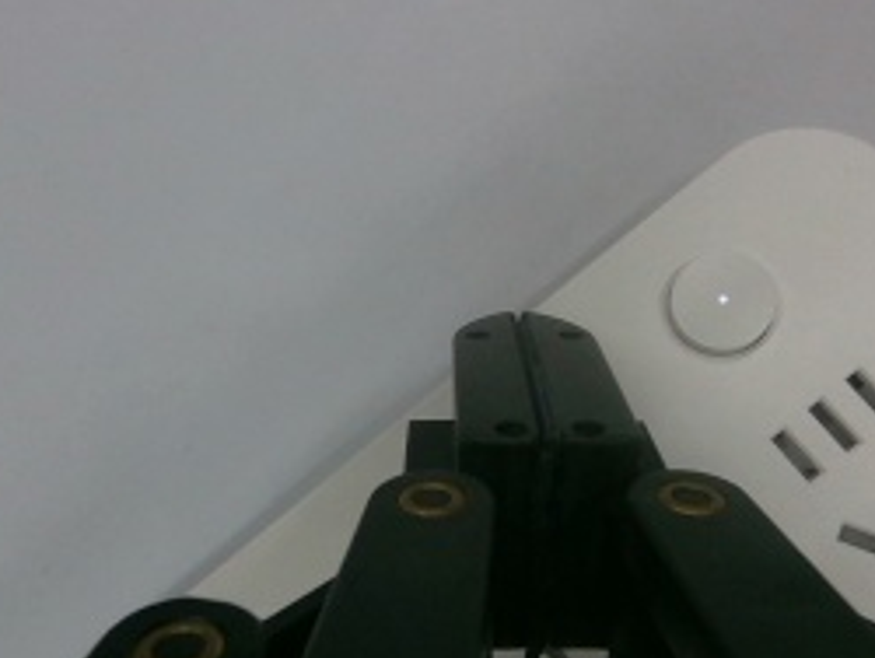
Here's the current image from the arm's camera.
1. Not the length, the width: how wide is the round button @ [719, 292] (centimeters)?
1.5 centimeters
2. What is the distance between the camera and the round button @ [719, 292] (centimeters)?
10.7 centimeters
